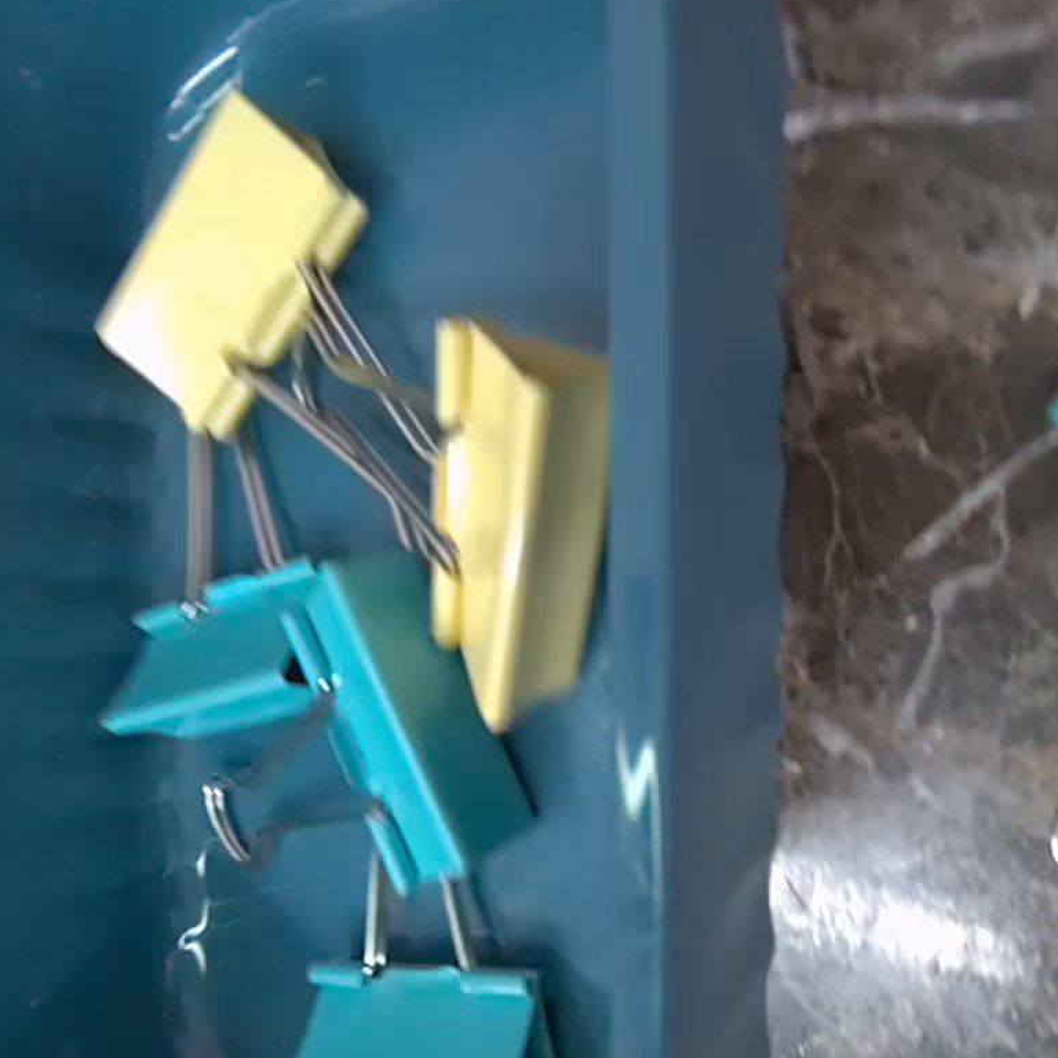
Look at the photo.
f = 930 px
Moving from the yellow clip at pixel <210, 305> to the teal binder clip at pixel <430, 1046>, does the horizontal pixel coordinate increase? yes
If you listed the objects in the order a Hebrew reader scans a line, which comes last, the teal binder clip at pixel <430, 1046> or the yellow clip at pixel <210, 305>? the yellow clip
